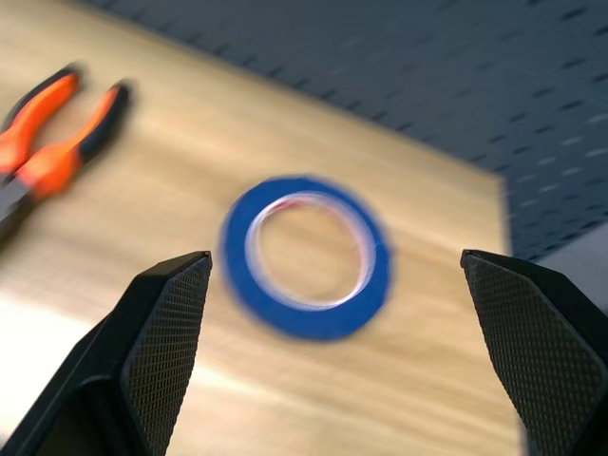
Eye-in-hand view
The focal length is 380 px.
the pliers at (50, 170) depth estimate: 21cm
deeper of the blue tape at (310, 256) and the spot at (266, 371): The blue tape at (310, 256)
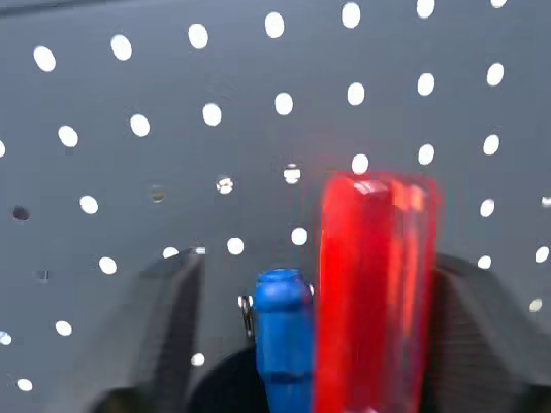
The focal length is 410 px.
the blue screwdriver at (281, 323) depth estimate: 12cm
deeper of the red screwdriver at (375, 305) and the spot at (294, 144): The spot at (294, 144)
